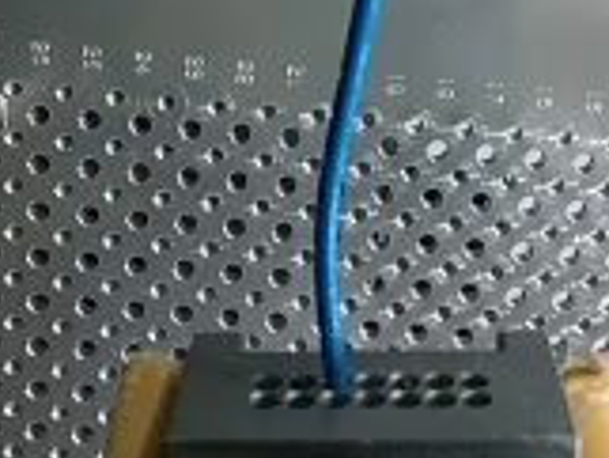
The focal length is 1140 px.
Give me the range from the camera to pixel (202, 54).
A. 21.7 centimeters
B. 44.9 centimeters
B. 44.9 centimeters
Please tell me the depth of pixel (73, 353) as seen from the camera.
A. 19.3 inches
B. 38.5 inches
A. 19.3 inches
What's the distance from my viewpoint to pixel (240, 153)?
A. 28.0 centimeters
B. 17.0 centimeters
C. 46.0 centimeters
C. 46.0 centimeters
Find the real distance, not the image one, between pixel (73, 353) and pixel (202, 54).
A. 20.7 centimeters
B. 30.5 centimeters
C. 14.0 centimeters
C. 14.0 centimeters
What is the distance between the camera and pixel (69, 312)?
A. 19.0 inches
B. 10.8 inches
A. 19.0 inches
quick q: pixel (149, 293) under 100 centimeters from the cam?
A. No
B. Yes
B. Yes
